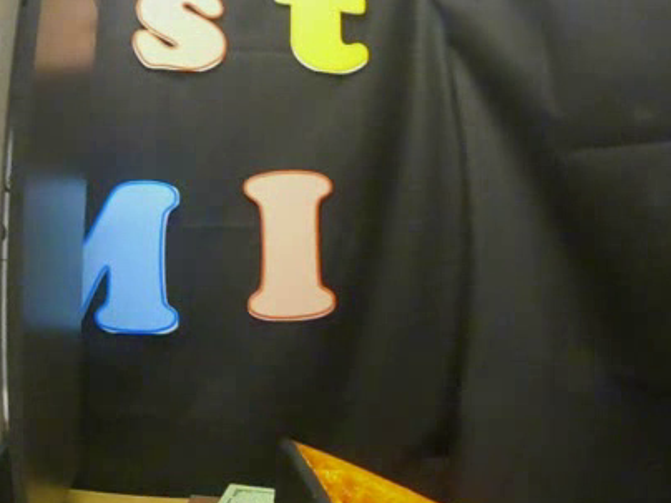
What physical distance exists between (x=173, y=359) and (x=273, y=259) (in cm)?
27.0

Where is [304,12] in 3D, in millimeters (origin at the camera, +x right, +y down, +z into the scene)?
(-30, -563, 1013)

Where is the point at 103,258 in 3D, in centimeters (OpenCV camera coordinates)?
(-39.2, 1.5, 83.6)

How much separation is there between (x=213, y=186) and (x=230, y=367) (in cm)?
37.3

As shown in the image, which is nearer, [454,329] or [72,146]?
[72,146]

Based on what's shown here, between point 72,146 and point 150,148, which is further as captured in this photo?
point 150,148

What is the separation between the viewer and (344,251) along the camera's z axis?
3.226 feet

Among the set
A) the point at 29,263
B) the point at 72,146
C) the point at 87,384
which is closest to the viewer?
the point at 29,263

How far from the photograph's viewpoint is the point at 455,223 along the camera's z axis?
3.166ft

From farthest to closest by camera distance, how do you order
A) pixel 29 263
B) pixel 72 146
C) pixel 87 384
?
pixel 87 384 > pixel 72 146 > pixel 29 263

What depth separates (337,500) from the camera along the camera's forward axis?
118 mm

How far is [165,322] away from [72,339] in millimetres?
248

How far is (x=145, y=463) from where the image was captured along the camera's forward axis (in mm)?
863

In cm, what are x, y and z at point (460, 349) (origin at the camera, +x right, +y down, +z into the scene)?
(22.9, 19.0, 90.4)

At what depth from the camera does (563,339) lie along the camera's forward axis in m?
0.75

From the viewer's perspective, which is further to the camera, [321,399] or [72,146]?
[321,399]

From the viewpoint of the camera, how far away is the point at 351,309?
3.211 feet

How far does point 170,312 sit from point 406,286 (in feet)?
1.44

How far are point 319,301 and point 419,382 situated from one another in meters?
0.27

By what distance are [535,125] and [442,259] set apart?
32.4cm

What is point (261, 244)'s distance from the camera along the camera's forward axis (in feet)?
3.10

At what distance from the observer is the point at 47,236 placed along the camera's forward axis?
477mm

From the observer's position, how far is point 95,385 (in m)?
0.84
